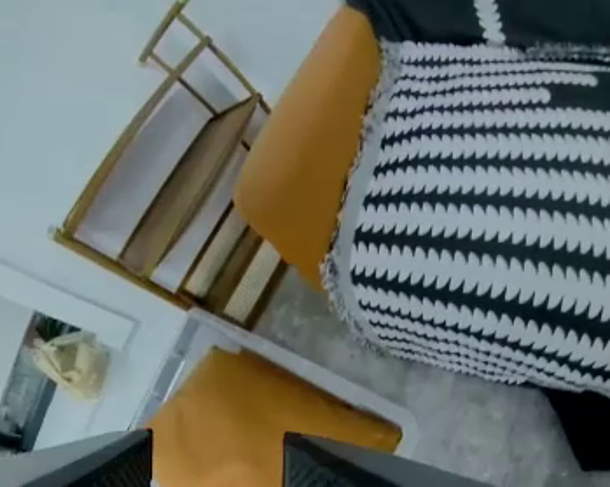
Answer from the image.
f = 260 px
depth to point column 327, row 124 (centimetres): 43.0
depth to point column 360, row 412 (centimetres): 37.9
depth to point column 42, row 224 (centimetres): 55.4
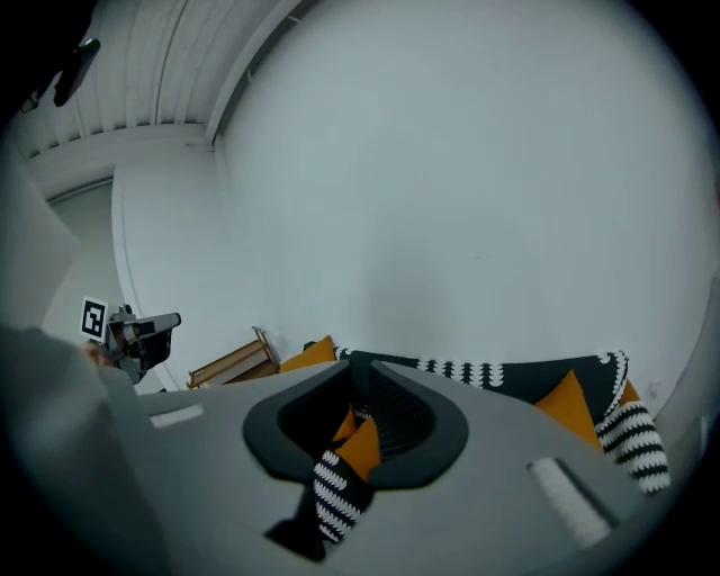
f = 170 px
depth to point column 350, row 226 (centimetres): 63.7
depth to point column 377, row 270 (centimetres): 63.1
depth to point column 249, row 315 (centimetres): 138.7
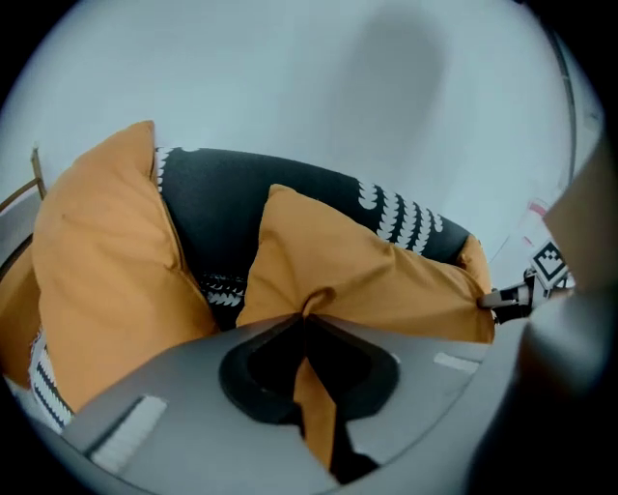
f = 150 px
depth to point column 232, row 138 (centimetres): 25.0
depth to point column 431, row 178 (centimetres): 32.1
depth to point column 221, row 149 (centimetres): 24.7
